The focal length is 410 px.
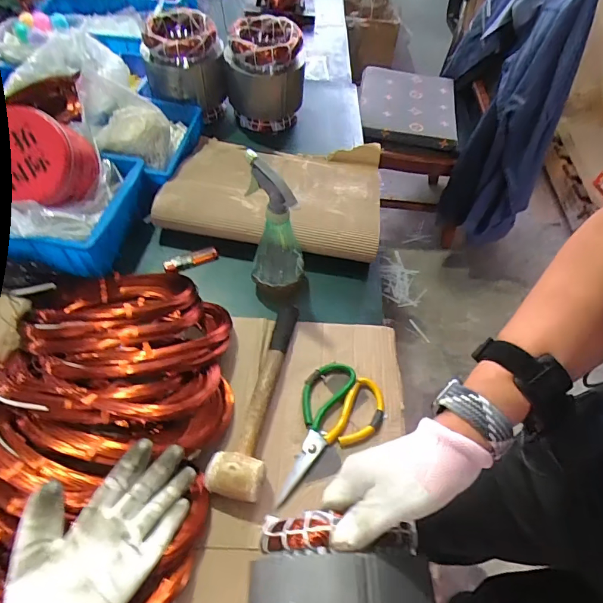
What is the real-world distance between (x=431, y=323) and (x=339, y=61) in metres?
0.97

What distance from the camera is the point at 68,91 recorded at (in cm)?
74.7

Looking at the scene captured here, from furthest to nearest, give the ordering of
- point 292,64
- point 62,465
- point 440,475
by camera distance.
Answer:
point 292,64 > point 62,465 > point 440,475

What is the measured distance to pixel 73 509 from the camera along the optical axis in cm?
41.6

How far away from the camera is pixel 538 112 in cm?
122.6

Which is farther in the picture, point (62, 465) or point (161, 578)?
point (62, 465)

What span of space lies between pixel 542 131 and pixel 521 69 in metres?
0.19

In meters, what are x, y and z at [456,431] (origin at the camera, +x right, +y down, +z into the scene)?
(0.115, 0.096, 0.307)

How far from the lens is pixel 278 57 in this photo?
30.35 inches

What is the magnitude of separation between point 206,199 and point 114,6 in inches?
30.17

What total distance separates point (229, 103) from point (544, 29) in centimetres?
93.5

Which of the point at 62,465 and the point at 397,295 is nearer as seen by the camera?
the point at 62,465

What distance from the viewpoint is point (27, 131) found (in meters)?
0.58

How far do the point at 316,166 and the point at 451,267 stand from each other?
4.029 feet

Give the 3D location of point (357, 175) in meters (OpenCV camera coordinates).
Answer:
(0.107, -0.238, 0.781)

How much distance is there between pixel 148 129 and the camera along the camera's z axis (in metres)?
0.68

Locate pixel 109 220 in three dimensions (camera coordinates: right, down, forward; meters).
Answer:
(-0.272, -0.115, 0.588)

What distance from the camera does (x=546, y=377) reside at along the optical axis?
0.31m

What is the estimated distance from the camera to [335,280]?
0.67 meters

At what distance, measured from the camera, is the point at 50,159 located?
0.58m

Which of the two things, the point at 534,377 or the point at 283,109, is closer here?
the point at 534,377

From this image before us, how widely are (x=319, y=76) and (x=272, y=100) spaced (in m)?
0.31

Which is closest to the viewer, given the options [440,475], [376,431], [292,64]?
[440,475]
